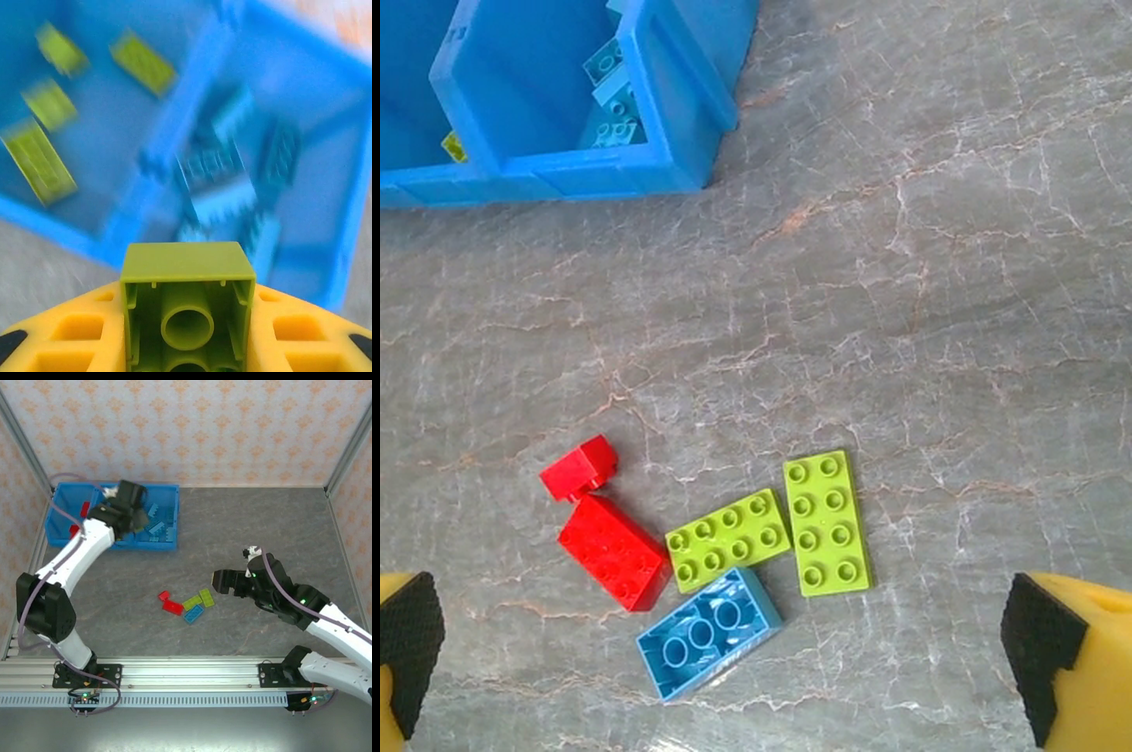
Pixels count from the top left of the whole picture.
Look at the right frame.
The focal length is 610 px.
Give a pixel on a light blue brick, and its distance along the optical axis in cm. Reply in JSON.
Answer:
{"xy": [707, 632], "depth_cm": 29.2}

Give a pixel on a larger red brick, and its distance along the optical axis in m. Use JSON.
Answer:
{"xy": [614, 548], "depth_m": 0.319}

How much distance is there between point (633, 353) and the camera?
378 mm

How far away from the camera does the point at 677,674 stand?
0.289m

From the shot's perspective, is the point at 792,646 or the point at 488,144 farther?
the point at 488,144

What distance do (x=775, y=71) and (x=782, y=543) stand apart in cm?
30.1

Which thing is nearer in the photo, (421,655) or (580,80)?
(421,655)

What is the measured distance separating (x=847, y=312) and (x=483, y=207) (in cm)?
33.5

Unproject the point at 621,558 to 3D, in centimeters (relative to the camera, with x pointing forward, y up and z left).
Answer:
(31.5, -9.5, 7.0)

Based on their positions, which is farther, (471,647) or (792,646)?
(471,647)

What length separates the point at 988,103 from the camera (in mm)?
332

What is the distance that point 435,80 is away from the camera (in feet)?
1.192

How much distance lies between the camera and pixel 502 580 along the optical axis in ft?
1.199

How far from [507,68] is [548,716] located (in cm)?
40.0

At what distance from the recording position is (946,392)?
0.294 m

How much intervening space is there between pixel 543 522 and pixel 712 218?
215 mm

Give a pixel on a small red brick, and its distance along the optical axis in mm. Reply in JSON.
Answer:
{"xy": [579, 466], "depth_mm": 328}

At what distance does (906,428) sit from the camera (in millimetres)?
296

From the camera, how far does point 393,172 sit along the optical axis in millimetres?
459

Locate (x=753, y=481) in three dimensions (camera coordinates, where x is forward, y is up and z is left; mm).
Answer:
(319, -55, 2)

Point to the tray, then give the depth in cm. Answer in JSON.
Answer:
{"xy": [571, 170], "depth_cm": 37.4}
